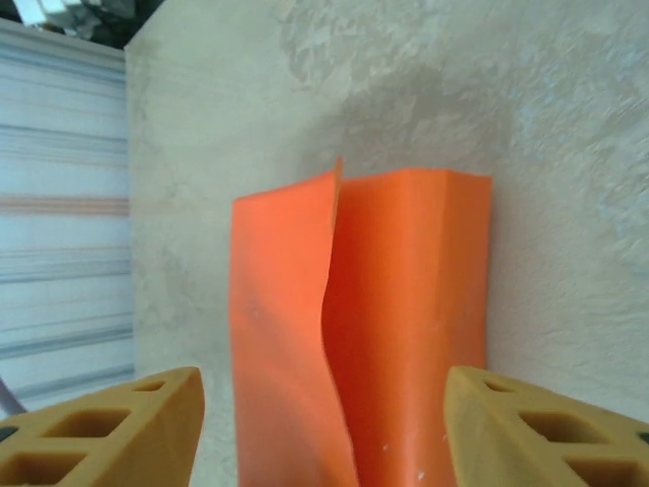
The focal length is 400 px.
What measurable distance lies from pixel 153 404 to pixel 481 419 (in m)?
0.061

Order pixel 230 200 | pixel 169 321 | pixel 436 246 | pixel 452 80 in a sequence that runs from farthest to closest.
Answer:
1. pixel 169 321
2. pixel 230 200
3. pixel 452 80
4. pixel 436 246

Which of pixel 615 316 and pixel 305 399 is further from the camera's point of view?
pixel 305 399

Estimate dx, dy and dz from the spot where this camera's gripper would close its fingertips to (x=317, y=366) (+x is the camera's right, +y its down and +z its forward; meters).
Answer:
(-0.003, 0.027, 0.100)

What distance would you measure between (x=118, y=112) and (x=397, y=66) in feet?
2.002

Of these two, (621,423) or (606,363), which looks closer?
(621,423)

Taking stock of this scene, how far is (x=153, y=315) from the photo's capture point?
1.990ft

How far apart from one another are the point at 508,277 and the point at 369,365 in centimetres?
8.5

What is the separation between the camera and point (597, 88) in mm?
169

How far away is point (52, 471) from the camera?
61 millimetres

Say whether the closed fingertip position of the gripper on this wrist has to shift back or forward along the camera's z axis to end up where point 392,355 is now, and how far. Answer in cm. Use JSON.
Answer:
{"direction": "forward", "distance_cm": 7.3}

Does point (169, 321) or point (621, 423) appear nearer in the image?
point (621, 423)

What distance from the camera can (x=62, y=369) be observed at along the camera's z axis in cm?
65.4

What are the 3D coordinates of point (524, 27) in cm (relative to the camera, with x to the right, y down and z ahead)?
(9.7, -10.2, 19.0)

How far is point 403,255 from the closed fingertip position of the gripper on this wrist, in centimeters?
8.0

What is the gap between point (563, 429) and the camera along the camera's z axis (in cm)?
7.2

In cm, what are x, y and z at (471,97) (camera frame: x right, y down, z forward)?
(7.9, -7.6, 21.2)

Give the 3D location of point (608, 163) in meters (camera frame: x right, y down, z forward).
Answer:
(0.121, -0.033, 0.167)

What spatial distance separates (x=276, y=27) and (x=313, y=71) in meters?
0.071

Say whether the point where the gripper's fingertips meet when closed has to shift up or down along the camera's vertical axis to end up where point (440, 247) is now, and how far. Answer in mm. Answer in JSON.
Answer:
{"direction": "up", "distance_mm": 31}

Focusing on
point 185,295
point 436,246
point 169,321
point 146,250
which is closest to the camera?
point 436,246

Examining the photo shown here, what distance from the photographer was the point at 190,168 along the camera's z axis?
486 millimetres

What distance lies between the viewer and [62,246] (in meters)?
0.648

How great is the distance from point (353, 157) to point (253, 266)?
0.342ft

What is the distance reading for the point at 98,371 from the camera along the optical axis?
2.260ft

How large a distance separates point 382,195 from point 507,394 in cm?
10.7

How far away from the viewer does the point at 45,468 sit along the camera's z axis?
6.0cm
